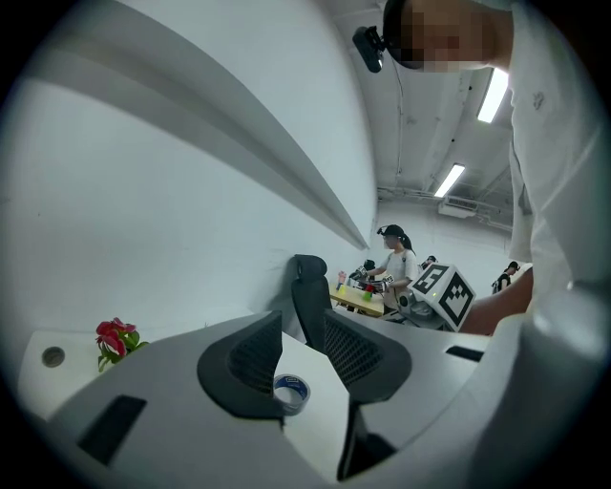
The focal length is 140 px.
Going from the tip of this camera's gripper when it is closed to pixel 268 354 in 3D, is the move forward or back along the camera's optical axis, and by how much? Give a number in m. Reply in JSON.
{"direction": "back", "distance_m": 0.022}

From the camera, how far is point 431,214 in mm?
2992

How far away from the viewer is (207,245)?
42.0 centimetres

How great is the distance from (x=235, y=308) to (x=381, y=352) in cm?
65.9

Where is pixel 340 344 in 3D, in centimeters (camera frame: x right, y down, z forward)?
(2.1, 6.2, 7.6)

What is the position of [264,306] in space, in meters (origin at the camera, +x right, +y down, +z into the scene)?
(-0.220, 0.341, 0.728)

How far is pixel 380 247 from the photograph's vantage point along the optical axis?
3.53 metres

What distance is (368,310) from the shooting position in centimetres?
108.8

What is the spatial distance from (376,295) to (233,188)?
1.63 m

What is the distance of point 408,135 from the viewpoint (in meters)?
1.54

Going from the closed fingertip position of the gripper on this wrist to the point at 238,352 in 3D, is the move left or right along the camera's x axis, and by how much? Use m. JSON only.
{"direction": "left", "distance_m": 0.043}

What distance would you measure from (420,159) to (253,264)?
116.21 inches

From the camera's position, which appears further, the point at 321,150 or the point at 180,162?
the point at 321,150

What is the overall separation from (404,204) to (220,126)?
419.7 cm

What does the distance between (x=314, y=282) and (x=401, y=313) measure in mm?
705

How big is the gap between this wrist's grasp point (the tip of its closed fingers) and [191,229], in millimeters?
441

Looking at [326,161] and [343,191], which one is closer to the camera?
[326,161]

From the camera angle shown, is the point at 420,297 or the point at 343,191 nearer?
the point at 420,297

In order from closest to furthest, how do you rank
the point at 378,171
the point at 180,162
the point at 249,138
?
the point at 180,162
the point at 249,138
the point at 378,171

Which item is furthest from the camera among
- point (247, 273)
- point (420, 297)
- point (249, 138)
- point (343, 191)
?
point (343, 191)

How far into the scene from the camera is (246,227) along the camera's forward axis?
1.775ft

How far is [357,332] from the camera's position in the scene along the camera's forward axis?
64 mm

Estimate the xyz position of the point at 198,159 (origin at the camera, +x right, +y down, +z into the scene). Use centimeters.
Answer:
(-31.1, -24.2, 32.7)

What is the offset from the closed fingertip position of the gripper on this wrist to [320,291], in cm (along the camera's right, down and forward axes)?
(8.7, 26.1, 79.0)

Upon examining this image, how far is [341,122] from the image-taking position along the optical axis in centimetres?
74.3

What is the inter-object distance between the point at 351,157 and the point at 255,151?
2.733 ft

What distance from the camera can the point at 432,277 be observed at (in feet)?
0.55
